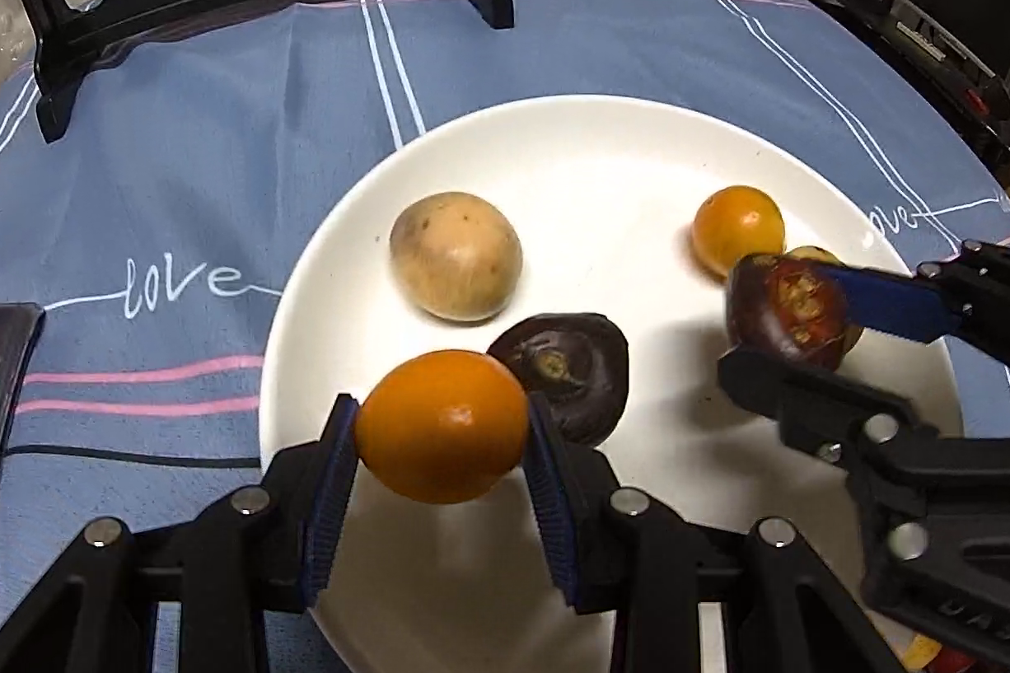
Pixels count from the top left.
> i need the depth for the orange fruit seen at (444, 424)
I need it in mm.
96
> Estimate the orange fruit seen at (444, 424)'s real width, not how big it looks in the image. I need it in mm.
36
> Which is farther away in this picture, the white plate or the blue cloth seen at (160, 227)?
blue cloth
> What distance separates the blue cloth seen at (160, 227) from the orange fruit seen at (444, 424)? I need it in mm.
169
